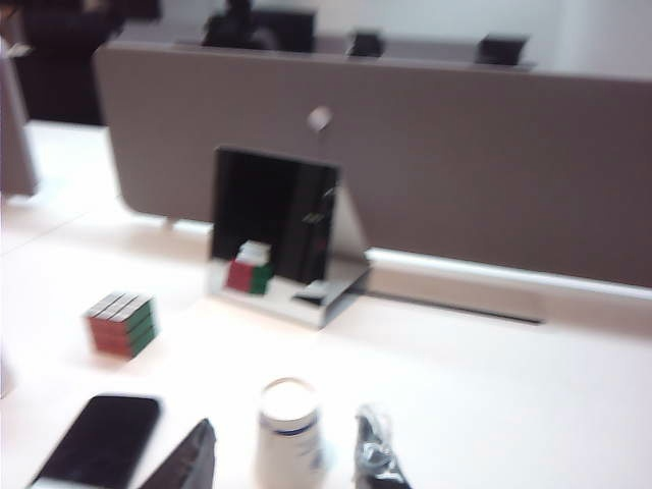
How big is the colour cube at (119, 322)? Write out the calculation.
Actual span: about 8.2 cm
Edges: (116, 292), (124, 356)
Apparent span = sqrt((124 - 116)^2 + (356 - 292)^2) = 64 px
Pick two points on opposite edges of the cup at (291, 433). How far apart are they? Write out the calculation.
Actual span: about 5.2 cm
Edges: (259, 433), (319, 433)
Apparent span = 319 - 259 = 60 px
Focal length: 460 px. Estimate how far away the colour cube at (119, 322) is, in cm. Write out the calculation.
Depth = focal length * actual span / apparent span = 460 * 8.2 / 64 = 58.9 cm
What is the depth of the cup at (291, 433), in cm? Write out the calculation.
Depth = focal length * actual span / apparent span = 460 * 5.2 / 60 = 39.9 cm
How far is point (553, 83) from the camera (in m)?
0.65
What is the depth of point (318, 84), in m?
0.73
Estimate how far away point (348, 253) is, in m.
0.76
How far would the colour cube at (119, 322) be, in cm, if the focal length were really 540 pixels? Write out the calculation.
Depth = focal length * actual span / apparent span = 540 * 8.2 / 64 = 69.2 cm
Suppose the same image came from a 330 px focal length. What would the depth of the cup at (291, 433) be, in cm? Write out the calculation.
Depth = focal length * actual span / apparent span = 330 * 5.2 / 60 = 28.6 cm
